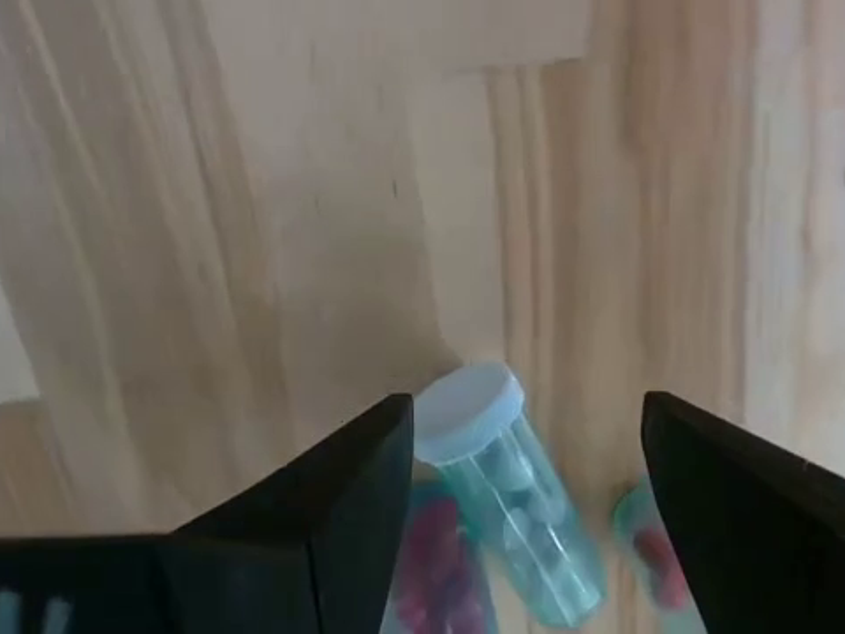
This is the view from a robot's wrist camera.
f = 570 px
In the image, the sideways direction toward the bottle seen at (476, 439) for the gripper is left.
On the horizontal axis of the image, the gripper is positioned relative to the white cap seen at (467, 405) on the right.
